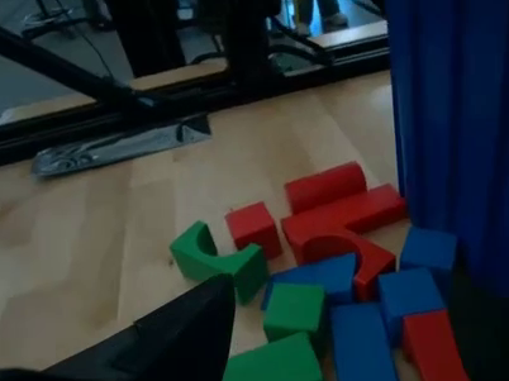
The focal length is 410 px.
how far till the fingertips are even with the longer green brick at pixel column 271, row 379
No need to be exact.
6cm

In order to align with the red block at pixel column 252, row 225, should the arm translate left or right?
Left

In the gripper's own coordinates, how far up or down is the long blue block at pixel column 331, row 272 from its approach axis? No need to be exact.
6cm down

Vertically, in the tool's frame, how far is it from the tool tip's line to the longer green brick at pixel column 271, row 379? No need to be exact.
8cm down

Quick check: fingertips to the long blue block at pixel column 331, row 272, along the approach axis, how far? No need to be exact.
13cm

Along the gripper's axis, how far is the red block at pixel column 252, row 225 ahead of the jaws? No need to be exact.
17cm

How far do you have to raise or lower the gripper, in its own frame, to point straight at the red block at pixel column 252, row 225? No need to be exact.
5cm down

